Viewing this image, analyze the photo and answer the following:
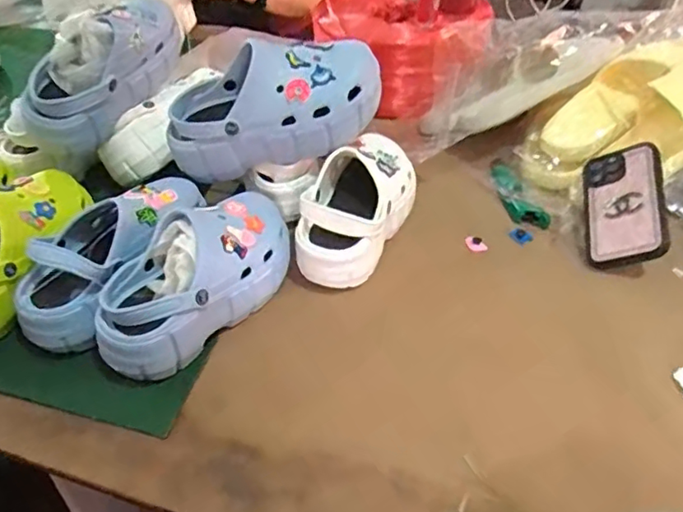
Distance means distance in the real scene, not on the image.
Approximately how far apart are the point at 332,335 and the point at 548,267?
0.28 meters

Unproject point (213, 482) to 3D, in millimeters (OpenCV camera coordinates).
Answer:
(-114, 201, 491)

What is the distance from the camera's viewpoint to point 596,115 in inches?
31.96

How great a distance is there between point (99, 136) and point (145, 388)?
0.34 meters

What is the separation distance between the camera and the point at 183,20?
3.827 ft

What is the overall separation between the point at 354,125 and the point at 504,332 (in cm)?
28.8

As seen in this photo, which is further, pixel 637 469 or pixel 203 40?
pixel 203 40

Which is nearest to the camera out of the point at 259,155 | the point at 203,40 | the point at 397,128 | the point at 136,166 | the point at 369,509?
the point at 369,509

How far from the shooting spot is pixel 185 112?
704mm

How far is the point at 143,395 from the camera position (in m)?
0.55

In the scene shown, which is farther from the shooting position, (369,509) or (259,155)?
(259,155)

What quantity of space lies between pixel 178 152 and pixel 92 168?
0.17m

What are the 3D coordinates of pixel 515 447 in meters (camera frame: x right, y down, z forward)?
(0.151, 0.170, 0.521)

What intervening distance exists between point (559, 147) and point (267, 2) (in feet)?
2.35

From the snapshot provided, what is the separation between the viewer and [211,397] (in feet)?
1.80

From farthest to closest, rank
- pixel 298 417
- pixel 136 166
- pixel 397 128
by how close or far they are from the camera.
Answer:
pixel 397 128
pixel 136 166
pixel 298 417

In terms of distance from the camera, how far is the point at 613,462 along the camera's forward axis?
1.663 ft

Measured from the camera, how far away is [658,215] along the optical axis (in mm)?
684

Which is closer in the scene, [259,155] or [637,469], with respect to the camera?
[637,469]

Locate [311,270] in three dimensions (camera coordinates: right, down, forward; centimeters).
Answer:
(-3.5, 1.8, 65.5)

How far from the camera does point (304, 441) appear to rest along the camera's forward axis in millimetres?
515

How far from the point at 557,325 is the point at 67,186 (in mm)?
576

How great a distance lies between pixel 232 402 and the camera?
0.54m
